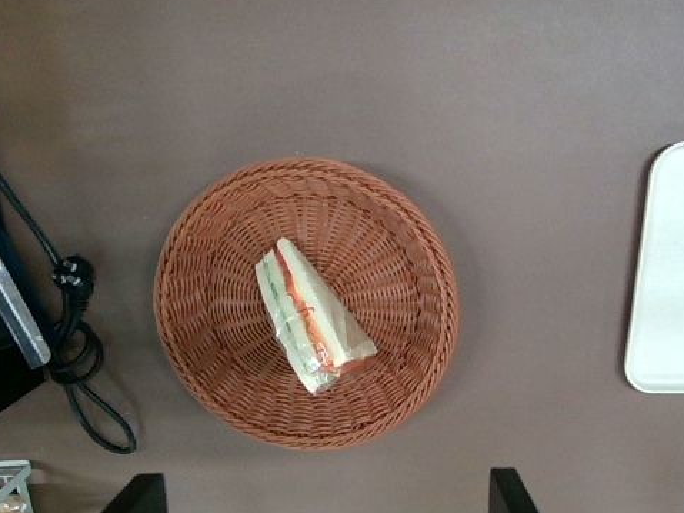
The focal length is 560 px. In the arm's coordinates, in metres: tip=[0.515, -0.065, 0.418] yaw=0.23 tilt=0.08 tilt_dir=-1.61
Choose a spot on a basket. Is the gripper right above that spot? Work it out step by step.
Basket: pixel (376, 250)
Where the gripper would land: (394, 248)
Offset right in the picture ≈ -0.019 m
Offset up in the picture ≈ -0.001 m
Picture right, in the arm's axes = (cos(yaw), sin(yaw)) = (cos(0.23), sin(0.23)) = (0.974, 0.228)
Picture up, in the arm's axes = (-sin(yaw), cos(yaw)) = (-0.228, 0.974)
Move = offset right · picture right + offset up · picture up = -0.019 · (0.974, 0.228) + (-0.001) · (-0.228, 0.974) = (-0.018, -0.005) m
Goal = tip + move = (0.515, -0.065) + (-0.018, -0.005) = (0.497, -0.070) m
Length of the move = √((-0.018)² + (-0.005)²) = 0.019 m
Lined up (within 0.02 m)? 0.019 < 0.02, so yes
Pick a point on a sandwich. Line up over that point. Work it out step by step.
Sandwich: pixel (319, 333)
Where the gripper would land: (394, 248)
Offset right in the picture ≈ -0.064 m
Offset up in the picture ≈ -0.058 m
Picture right, in the arm's axes = (cos(yaw), sin(yaw)) = (cos(0.23), sin(0.23)) = (0.974, 0.228)
Picture up, in the arm's axes = (-sin(yaw), cos(yaw)) = (-0.228, 0.974)
Move = offset right · picture right + offset up · picture up = -0.064 · (0.974, 0.228) + (-0.058) · (-0.228, 0.974) = (-0.049, -0.071) m
Goal = tip + move = (0.515, -0.065) + (-0.049, -0.071) = (0.466, -0.136) m
Length of the move = √((-0.049)² + (-0.071)²) = 0.086 m
Lined up before moving (within 0.02 m)? 0.086 ≥ 0.02, so no
